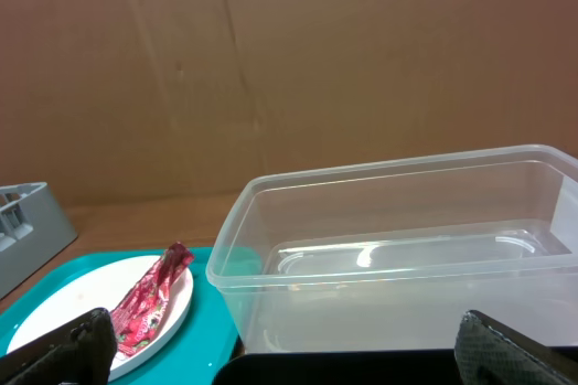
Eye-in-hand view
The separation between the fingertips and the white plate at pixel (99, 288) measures 41.8 cm.
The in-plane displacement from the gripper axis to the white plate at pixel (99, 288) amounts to 22.8 cm to the left and 21.3 cm down.
